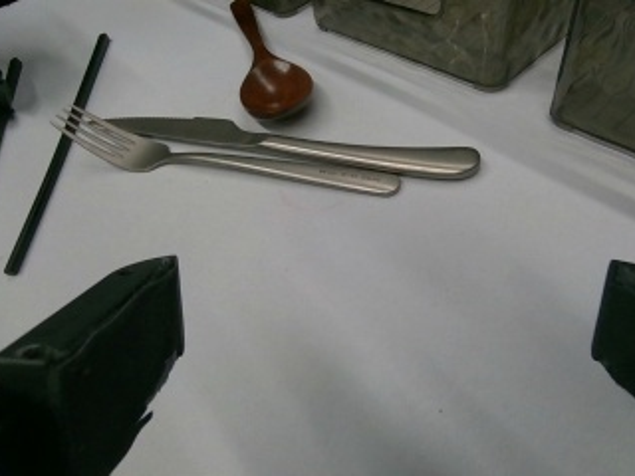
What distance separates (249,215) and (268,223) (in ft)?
0.041

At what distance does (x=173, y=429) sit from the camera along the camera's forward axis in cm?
15.0

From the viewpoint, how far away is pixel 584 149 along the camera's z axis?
18.3 centimetres

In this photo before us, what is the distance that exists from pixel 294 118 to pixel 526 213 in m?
0.134

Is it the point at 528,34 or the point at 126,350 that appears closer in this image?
the point at 126,350

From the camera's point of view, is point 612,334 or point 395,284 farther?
point 395,284

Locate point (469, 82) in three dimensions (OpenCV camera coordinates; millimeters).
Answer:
(82, -84, 227)

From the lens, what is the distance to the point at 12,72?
0.359 meters

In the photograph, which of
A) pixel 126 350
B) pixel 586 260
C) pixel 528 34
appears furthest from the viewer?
pixel 528 34

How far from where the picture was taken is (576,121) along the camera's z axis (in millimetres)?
187

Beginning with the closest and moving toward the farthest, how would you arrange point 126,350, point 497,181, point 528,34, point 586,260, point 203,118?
point 126,350
point 586,260
point 497,181
point 528,34
point 203,118

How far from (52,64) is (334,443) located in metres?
0.372

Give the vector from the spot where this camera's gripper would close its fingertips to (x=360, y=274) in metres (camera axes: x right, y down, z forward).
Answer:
(0.002, 0.008, 0.059)

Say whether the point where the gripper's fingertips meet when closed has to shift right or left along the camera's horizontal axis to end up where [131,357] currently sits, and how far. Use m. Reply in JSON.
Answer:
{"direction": "left", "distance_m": 0.044}

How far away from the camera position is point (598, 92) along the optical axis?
0.171 meters

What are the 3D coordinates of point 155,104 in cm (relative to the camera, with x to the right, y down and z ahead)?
(-10.4, -8.7, 28.5)

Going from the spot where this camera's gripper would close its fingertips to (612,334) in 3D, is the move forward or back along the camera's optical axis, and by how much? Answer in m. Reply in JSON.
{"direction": "back", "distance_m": 0.036}

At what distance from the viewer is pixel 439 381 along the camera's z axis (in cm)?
13.9

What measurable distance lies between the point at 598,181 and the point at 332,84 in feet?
0.496

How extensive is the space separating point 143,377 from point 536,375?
11.7 centimetres

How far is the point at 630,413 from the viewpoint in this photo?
120mm

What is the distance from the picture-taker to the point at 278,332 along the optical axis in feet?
0.536

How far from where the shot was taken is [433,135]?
209 mm

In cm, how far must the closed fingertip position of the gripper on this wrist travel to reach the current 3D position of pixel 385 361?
5.1

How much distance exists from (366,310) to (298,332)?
0.087ft

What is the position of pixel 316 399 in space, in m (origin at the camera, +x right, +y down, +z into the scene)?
(0.000, 0.054, 0.144)

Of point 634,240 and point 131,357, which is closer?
point 131,357
